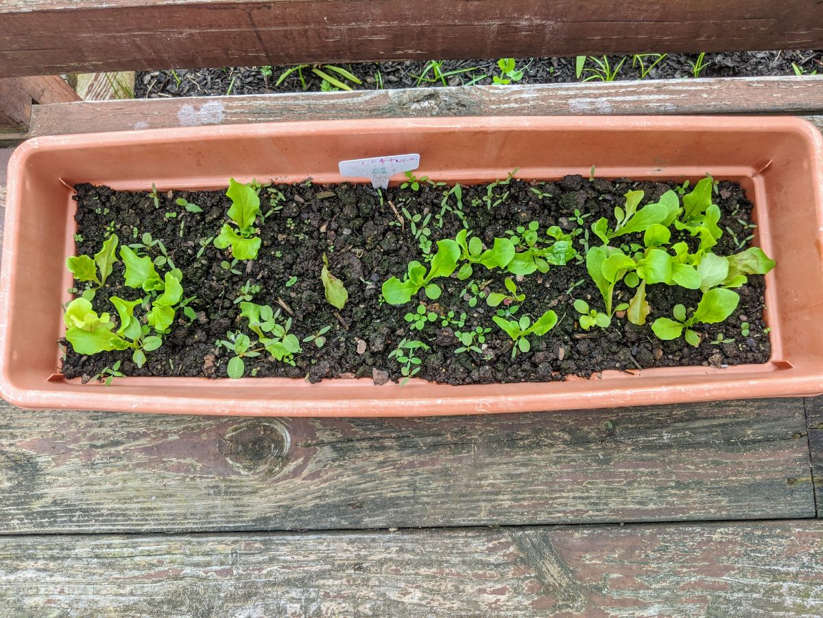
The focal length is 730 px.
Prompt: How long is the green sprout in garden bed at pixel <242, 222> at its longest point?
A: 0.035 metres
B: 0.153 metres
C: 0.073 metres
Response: C

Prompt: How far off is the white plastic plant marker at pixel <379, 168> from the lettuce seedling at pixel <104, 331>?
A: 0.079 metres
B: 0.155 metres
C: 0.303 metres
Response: C

